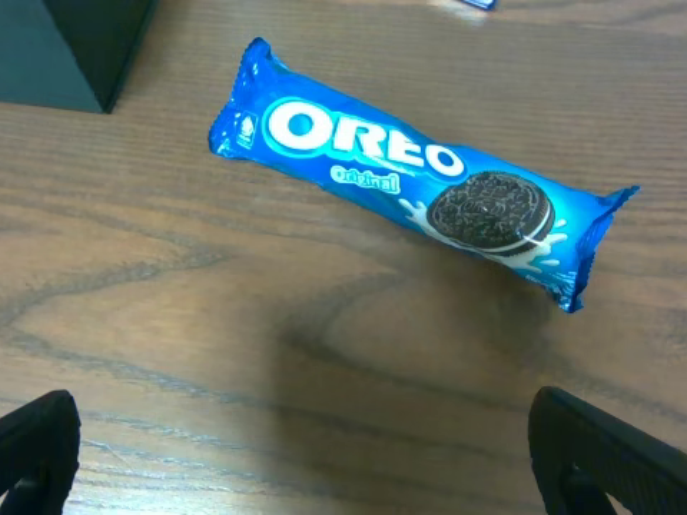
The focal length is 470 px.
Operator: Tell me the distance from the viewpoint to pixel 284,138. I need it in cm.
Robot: Around 20.6 cm
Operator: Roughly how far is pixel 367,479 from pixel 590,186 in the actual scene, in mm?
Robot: Around 183 mm
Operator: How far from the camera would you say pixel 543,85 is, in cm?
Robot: Around 27.6 cm
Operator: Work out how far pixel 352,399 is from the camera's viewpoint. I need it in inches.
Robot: Around 7.8 in
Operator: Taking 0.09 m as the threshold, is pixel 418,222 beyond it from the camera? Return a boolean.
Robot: True
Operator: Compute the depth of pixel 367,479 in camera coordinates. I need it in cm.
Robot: Around 18.6 cm
